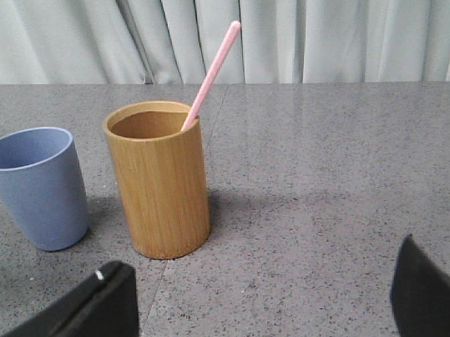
Which side edge, right or left, could the cup reach with the shorter sideways trip?

left

If a printed copy of the photo were rotated by 180 degrees once, where would the cup be, left or right?

right

